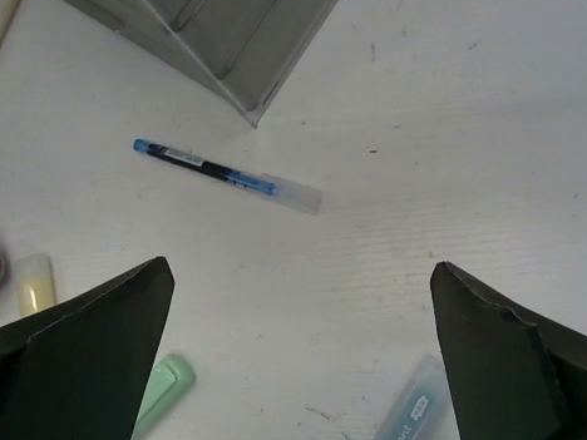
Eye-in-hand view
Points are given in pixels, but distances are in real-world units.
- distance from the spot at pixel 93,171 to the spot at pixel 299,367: 206 millimetres
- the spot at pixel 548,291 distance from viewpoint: 263 millimetres
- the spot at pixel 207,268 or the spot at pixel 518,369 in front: the spot at pixel 518,369
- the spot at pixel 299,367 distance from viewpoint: 294 millimetres
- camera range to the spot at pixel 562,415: 69 millimetres
